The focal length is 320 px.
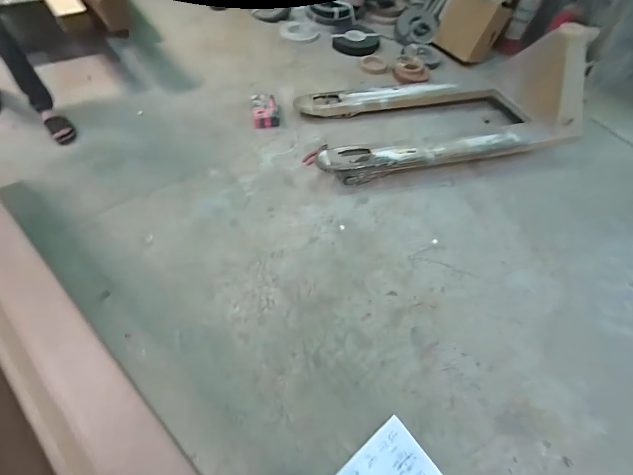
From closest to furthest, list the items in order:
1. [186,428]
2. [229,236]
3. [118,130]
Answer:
1. [186,428]
2. [229,236]
3. [118,130]

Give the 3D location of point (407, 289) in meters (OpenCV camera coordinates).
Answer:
(0.374, 0.211, 1.300)

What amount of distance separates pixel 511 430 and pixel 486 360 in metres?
0.21

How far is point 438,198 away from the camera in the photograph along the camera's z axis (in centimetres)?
157.7

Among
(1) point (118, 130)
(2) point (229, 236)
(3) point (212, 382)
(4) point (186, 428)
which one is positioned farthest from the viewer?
(1) point (118, 130)

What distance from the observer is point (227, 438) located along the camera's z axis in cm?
92.3

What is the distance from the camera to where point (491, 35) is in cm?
212.4

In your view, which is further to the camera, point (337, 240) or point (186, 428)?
point (337, 240)

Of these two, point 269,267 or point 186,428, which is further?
point 269,267

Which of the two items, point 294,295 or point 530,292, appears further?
point 530,292

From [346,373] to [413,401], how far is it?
24.0 cm

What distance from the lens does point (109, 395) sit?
0.50m

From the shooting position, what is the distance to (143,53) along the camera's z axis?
2104 millimetres

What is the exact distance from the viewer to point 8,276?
0.61m

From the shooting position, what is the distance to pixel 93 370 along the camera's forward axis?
521 millimetres

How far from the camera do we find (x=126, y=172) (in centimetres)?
153.0

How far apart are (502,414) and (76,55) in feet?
9.46

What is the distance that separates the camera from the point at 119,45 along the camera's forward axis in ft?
7.00

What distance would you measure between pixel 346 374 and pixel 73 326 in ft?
2.56

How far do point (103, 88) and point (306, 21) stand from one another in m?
1.46

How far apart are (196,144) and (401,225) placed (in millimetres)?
1118

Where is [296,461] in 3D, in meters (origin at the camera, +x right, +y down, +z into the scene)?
(-0.058, 0.650, 0.922)

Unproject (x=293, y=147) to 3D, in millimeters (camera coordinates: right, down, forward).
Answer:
(-118, -469, 1658)
